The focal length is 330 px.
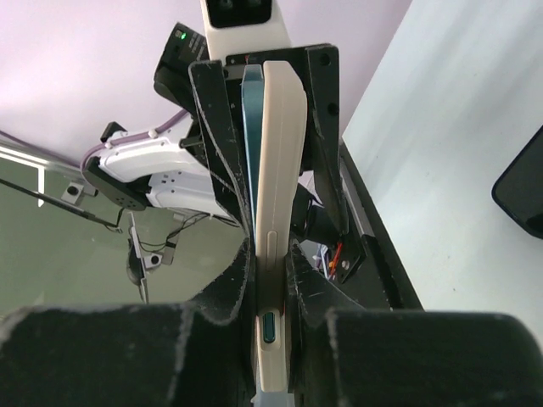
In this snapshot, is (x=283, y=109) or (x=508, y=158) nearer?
(x=283, y=109)

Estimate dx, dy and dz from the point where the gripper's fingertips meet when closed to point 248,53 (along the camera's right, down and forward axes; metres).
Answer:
(-0.018, -0.122, 0.080)

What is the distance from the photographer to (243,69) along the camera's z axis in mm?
231

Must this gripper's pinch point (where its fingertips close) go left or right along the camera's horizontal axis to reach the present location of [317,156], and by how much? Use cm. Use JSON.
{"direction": "right", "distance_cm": 3.0}

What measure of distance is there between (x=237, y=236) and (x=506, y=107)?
0.769 m

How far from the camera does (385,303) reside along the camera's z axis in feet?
1.336

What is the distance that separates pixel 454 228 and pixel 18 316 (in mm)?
372

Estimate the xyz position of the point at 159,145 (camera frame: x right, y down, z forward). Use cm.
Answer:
(-14.7, -7.7, 42.1)

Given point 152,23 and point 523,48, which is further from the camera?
point 152,23

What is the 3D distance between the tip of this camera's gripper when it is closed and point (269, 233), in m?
0.040

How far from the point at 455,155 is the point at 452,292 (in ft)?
0.510

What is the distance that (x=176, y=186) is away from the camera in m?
0.530

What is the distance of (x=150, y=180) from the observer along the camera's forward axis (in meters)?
0.528

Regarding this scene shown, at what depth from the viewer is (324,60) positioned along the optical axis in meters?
0.226

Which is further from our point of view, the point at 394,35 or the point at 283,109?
the point at 394,35

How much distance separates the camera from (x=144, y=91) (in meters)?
0.753

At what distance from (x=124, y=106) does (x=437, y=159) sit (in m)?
0.690

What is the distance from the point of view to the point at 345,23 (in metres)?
0.680

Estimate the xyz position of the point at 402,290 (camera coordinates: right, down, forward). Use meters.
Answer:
(0.152, 0.101, 0.395)

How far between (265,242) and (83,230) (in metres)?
1.072

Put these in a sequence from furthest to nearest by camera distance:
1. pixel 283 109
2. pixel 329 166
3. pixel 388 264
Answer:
pixel 388 264, pixel 329 166, pixel 283 109

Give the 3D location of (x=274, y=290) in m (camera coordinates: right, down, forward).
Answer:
(0.000, 0.030, 0.119)

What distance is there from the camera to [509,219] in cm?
28.1

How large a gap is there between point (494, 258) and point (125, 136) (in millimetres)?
463

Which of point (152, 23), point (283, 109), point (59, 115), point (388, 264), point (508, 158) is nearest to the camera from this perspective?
point (283, 109)

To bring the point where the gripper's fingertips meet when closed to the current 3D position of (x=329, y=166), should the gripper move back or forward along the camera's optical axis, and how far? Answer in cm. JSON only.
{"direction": "forward", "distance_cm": 6.2}

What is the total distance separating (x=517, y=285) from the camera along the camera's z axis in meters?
0.256
